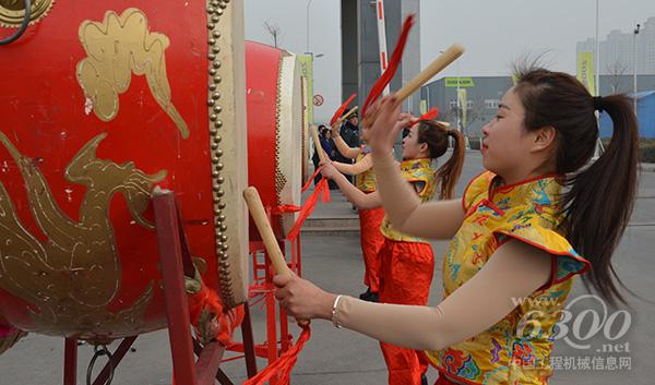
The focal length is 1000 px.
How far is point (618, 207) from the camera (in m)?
2.543
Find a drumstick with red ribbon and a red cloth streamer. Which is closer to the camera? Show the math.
Drumstick with red ribbon: pixel (266, 233), depth: about 249.7 cm
Red cloth streamer: pixel (391, 65), depth: about 226.7 cm
Depths: 226.7 < 249.7
Closer: red cloth streamer
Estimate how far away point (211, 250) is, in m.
2.457
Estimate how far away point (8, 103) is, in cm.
224.7
